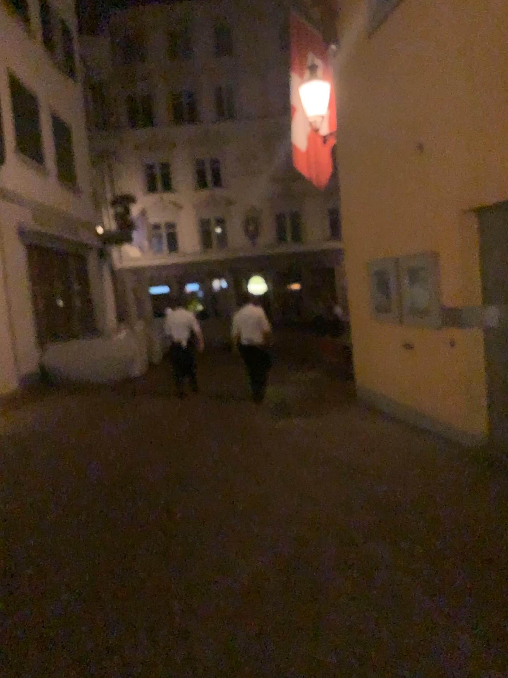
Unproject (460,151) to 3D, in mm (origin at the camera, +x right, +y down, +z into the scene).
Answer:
(1663, -1446, 4602)

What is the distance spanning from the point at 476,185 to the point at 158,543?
3508mm

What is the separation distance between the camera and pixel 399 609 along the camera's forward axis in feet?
8.84

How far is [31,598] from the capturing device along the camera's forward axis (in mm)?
3098

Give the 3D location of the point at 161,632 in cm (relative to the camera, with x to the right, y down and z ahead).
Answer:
(-42, 140, 266)

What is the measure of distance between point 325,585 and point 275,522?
0.93 m

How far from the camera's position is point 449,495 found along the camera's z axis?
4047mm

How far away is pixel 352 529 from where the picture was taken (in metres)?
3.64

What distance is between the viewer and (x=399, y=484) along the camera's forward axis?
438 centimetres

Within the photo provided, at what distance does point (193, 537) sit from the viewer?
3.70 meters

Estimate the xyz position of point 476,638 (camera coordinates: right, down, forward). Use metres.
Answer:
(0.95, 1.30, 2.44)

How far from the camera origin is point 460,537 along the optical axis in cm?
337

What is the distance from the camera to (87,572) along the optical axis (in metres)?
3.33

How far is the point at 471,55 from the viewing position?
14.3ft
